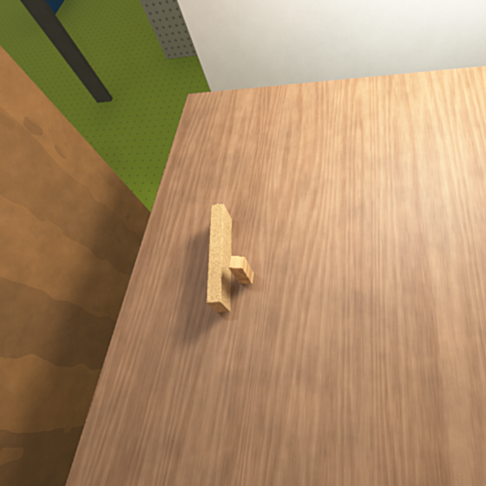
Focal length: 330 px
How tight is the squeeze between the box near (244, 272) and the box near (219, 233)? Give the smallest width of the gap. 13 millimetres.
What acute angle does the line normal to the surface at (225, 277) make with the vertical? 89 degrees.
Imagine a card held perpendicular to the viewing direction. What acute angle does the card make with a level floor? 30 degrees.
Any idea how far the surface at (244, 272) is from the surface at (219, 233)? 71 millimetres.
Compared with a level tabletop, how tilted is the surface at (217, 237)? 1 degree.
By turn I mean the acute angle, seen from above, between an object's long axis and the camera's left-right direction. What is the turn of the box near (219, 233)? 90 degrees.
